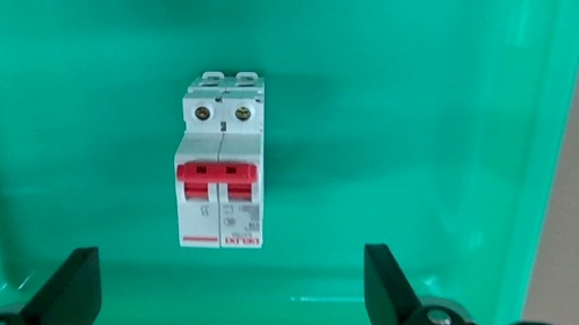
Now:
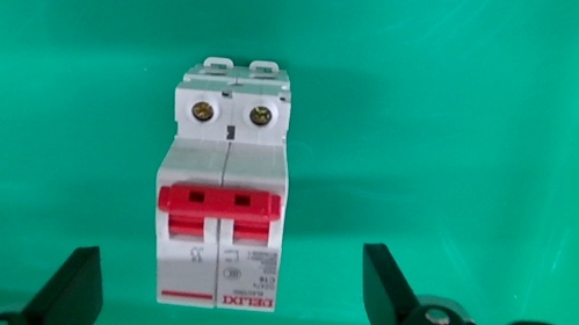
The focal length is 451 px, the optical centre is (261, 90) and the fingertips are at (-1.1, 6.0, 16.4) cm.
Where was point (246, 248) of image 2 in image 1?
[237, 203]
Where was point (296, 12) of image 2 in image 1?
[269, 32]
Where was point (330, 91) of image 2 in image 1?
[298, 89]
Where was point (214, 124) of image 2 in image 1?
[211, 121]
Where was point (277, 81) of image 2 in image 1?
[255, 88]
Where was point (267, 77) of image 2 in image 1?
[248, 84]
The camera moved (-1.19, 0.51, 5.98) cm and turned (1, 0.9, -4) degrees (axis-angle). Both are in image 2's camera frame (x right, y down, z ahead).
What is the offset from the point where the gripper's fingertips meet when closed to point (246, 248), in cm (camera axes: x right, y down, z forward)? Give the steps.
Match in image 1: (237, 203)
Lens distortion: small
Corrected for the turn = (237, 203) rotated by (-1, -0.9, 4) degrees = (222, 209)
Disparity in y = 209 - 248 = -39 px
Pixels from centre = 209 - 90 = 119 px
Depth = (focal length × move down - pixels from centre × move ahead) / disparity = (451 × 0.51 - 119 × 5.98) / (-39) = (230.01 - 711.62) / (-39) = -481.61 / (-39) = 12.3 cm
Right of the camera = (x - centre x) × depth / focal length = (246 - 261) × 12.3 / 451 = -0.4 cm
Down from the camera = (y - centre y) × depth / focal length = (248 - 90) × 12.3 / 451 = 4.3 cm
Offset = (right, down, depth) - fingertips = (-0.4, 4.3, 12.3) - (-1.1, 6.0, 16.4) = (0.7, -1.7, -4.1) cm
Would closing now pinch that exact spot? no
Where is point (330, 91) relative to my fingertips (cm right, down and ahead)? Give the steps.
Match in image 1: (298, 89)
Lens distortion: small
Corrected for the turn = (298, 89) rotated by (-1, -0.9, 4) degrees = (291, 99)
Disparity in x = 291 - 330 = -39 px
Pixels from centre = 291 - 261 = 30 px
Depth = (focal length × move right - pixels from centre × move ahead) / disparity = (451 × (-1.19) - 30 × 5.98) / (-39) = (-536.69 - 179.4) / (-39) = -716.09 / (-39) = 18.4 cm
Right of the camera = (x - centre x) × depth / focal length = (330 - 261) × 18.4 / 451 = 2.8 cm
Down from the camera = (y - centre y) × depth / focal length = (91 - 90) × 18.4 / 451 = 0.0 cm
Offset = (right, down, depth) - fingertips = (2.8, 0.0, 18.4) - (-1.1, 6.0, 16.4) = (3.9, -6.0, 2.0) cm
Would closing now pinch that exact spot? no
